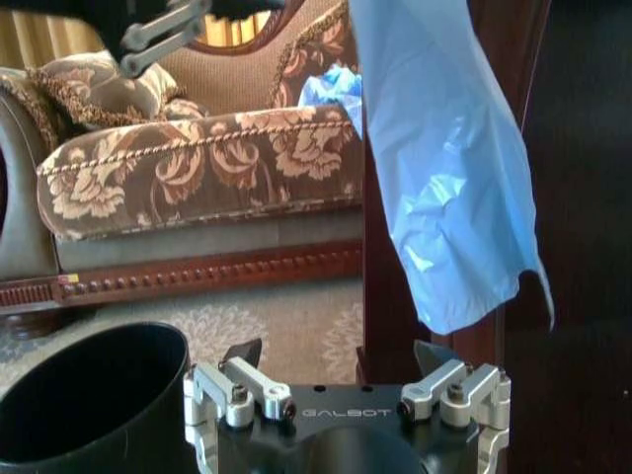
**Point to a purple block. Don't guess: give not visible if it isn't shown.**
not visible

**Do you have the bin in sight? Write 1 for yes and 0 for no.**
1

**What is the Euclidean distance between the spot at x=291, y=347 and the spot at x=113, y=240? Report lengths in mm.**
586 millimetres

